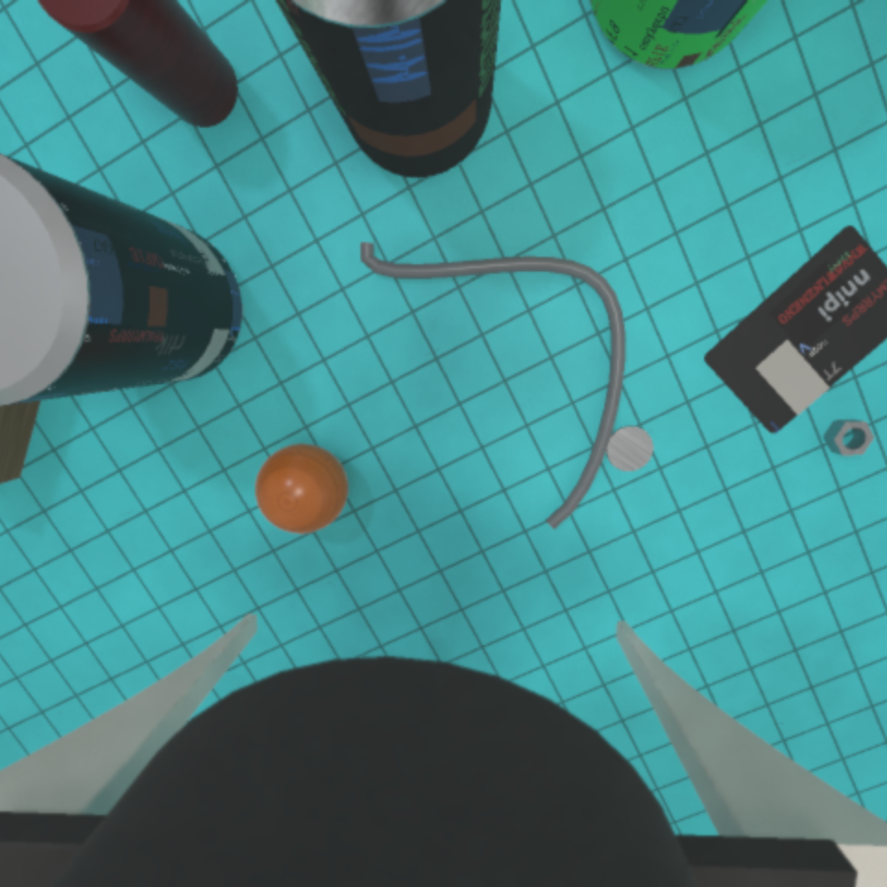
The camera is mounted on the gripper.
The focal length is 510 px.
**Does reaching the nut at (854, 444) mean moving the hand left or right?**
right

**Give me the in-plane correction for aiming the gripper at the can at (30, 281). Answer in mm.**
left by 113 / up by 99

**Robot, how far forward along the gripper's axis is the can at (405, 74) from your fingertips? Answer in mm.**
17

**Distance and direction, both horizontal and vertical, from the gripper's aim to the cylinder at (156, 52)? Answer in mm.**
left by 101 / up by 184

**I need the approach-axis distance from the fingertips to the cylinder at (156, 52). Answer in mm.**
56

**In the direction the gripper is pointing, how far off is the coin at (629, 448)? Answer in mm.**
114

